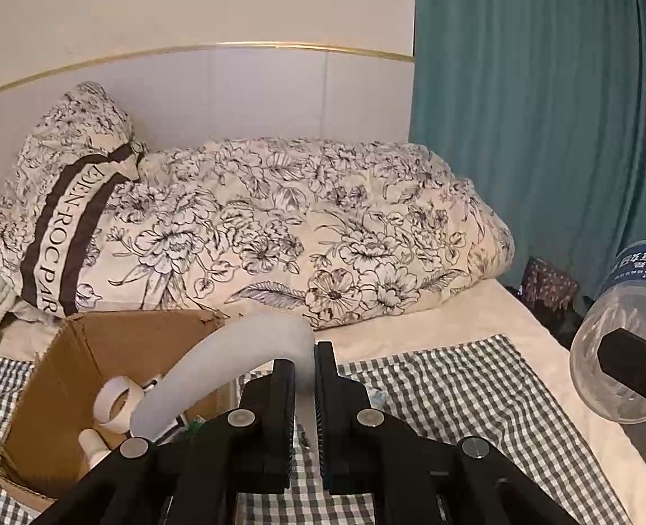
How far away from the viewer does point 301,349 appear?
112mm

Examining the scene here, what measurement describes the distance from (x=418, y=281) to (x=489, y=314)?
0.614ft

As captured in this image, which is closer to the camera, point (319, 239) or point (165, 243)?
point (165, 243)

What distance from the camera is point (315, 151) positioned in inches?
32.30

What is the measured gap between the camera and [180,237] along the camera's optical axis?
54.8 cm

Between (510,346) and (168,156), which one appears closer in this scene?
(510,346)

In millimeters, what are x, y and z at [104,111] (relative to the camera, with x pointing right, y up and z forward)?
(-600, 424, 751)

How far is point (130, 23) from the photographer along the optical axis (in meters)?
0.875

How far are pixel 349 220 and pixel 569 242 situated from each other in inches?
68.67

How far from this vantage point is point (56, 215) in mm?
464

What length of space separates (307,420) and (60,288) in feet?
1.781

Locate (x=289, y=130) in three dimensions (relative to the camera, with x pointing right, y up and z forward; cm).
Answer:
(-11.6, 47.3, 117.2)

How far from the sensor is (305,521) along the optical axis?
30.8 cm

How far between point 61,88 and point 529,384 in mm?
1665

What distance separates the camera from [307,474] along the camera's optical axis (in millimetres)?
366

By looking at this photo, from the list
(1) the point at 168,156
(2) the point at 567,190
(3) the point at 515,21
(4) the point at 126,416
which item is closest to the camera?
(4) the point at 126,416

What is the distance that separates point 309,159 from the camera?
78.9 cm

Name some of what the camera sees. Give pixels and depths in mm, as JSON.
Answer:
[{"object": "pale curved strip", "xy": [225, 368], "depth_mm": 117}, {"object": "box", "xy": [52, 385], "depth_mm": 297}]
